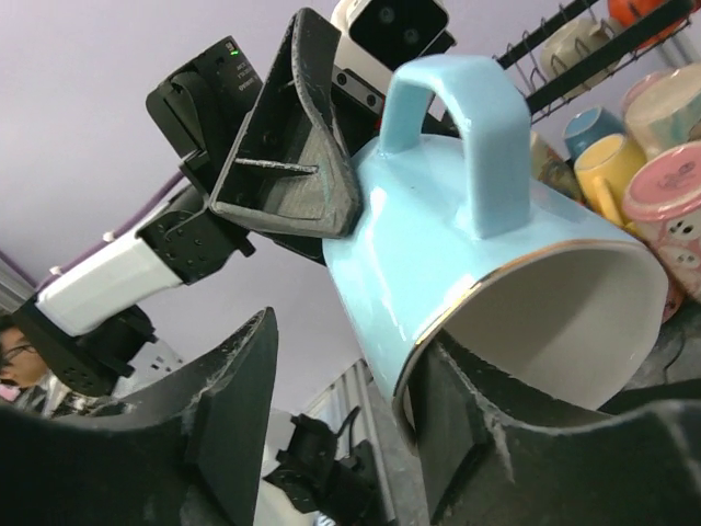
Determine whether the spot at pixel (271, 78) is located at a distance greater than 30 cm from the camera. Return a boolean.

False

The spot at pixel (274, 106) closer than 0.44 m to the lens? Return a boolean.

True

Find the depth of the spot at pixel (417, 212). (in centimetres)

13.4 cm.

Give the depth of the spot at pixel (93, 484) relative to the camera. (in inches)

1.9 in.

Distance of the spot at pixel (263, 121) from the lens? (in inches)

8.2 in.

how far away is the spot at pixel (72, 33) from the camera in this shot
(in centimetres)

66.8 cm.

